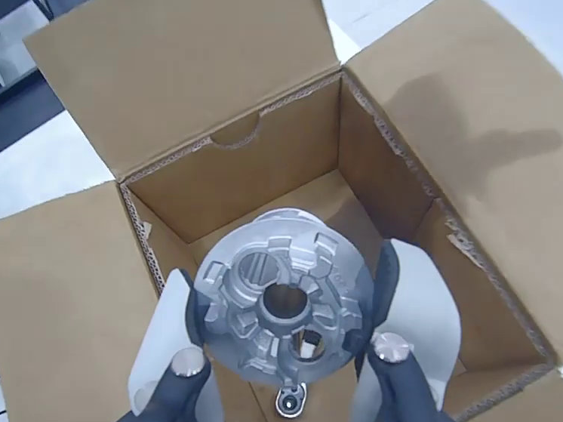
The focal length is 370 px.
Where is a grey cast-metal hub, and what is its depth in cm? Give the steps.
Location: (281, 308)
Edges: (243, 225), (326, 376)
Size in the image = sqrt((326 - 243)^2 + (376 - 225)^2) = 172 px
True size: about 5.4 cm
Depth = focal length * true size / size in the image = 370 * 5.4 / 172 = 11.6 cm
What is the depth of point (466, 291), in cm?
30.5
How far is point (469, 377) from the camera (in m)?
0.341
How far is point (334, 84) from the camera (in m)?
0.339
